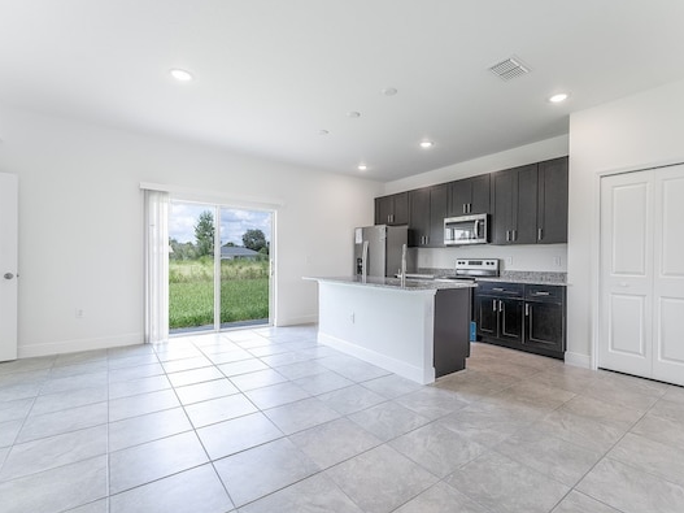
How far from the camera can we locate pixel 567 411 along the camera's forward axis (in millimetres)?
2442

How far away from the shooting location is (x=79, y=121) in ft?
14.5

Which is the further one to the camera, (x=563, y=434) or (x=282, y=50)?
(x=282, y=50)

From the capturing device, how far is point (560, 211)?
3.95 metres

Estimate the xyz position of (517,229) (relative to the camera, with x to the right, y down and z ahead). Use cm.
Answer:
(246, -38, 444)

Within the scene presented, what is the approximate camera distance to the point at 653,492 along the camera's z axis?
155 centimetres

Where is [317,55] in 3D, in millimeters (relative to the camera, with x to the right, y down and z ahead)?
(-191, -1657, 2768)

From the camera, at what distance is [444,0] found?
2.11 metres

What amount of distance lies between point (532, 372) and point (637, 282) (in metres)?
1.38

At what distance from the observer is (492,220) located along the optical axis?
4.78 metres

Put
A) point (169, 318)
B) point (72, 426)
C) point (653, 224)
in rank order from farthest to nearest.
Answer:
point (169, 318), point (653, 224), point (72, 426)

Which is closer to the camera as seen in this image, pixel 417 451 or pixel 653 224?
pixel 417 451

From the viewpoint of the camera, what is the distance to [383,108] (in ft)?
12.1

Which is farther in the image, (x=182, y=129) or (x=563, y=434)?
(x=182, y=129)

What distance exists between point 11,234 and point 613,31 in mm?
6093

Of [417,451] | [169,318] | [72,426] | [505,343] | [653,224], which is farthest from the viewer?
[169,318]

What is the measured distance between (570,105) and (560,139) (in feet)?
3.33

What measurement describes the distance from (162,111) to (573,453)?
4.93 m

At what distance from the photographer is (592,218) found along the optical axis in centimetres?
342

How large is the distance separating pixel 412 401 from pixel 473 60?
291 cm

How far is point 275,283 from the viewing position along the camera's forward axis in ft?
19.4

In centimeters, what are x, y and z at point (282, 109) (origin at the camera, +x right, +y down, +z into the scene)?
(-66, -166, 382)

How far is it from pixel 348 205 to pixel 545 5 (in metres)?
4.89
